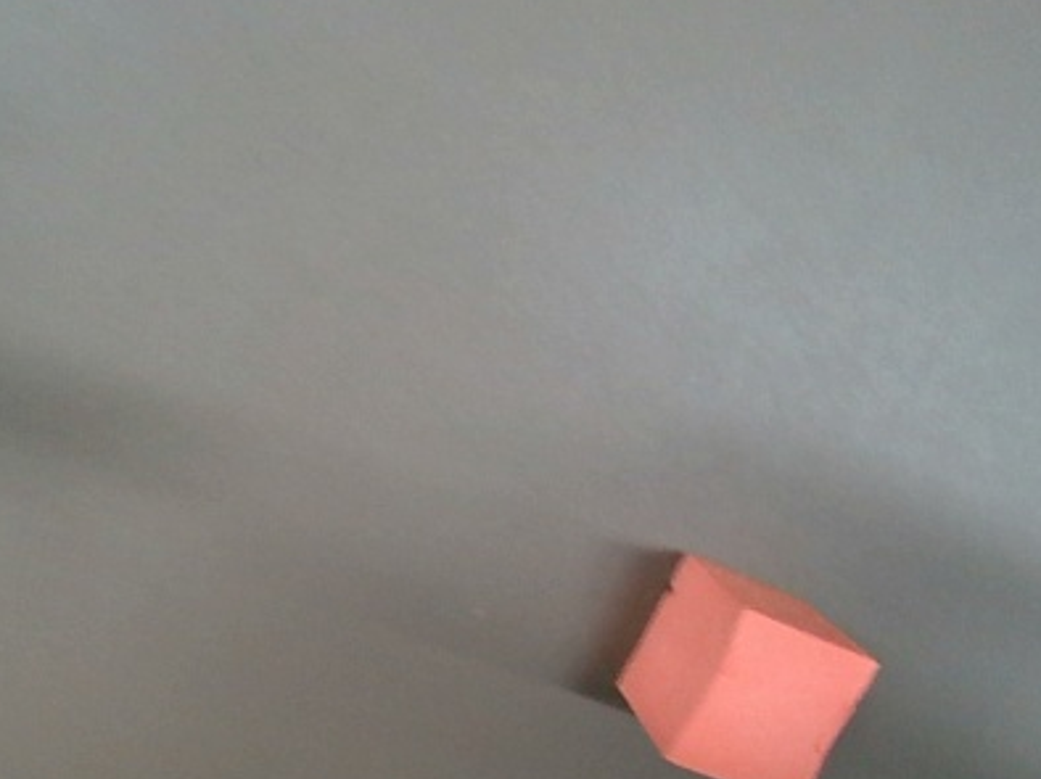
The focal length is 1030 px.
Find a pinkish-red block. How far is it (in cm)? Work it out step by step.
Pixel: (746, 685)
Edge pixels: (644, 633), (839, 733)
Apparent size = sqrt((839 - 644)^2 + (733 - 633)^2) = 219 px
True size: about 7.9 cm
Distance from the camera = focal length * true size / apparent size = 1030 * 7.9 / 219 = 37.2 cm
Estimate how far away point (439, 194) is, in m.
0.350
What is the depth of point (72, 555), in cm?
37.2
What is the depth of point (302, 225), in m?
0.347
